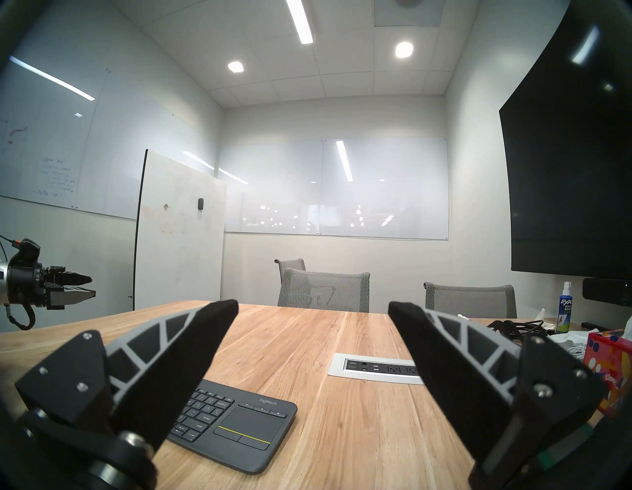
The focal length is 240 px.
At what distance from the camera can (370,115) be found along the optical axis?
2930 millimetres

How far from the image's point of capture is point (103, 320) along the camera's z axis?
2.184 feet

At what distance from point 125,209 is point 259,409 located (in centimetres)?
235.8

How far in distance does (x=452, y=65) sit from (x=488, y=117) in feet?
3.660

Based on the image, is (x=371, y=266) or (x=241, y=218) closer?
(x=371, y=266)

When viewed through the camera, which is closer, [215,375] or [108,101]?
[215,375]

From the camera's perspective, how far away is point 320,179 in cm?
301.6

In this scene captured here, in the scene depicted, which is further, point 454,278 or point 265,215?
point 265,215

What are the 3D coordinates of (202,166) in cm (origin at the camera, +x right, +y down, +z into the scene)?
(-143.1, -94.5, 301.1)

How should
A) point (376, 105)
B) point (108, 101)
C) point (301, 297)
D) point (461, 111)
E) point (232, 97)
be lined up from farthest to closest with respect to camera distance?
point (232, 97) > point (376, 105) > point (461, 111) > point (108, 101) > point (301, 297)

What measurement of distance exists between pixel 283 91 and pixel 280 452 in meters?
3.529

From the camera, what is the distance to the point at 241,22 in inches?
77.32

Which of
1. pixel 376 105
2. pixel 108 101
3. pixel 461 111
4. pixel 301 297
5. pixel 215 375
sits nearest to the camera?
pixel 215 375

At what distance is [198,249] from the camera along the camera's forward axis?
2.587 metres

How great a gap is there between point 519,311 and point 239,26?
128.38 inches

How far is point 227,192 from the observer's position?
9.998 ft

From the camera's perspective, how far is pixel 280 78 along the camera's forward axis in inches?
108.75

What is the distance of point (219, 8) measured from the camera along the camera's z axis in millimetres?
1775

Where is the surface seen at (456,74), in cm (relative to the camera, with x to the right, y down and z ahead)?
(152.0, -174.6, 221.5)

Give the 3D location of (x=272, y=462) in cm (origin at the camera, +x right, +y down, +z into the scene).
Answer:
(-4.8, 26.6, 24.2)

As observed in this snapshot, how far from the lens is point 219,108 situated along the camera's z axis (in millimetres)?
3298

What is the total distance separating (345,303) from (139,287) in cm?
178.0

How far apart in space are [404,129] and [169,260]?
2.998m
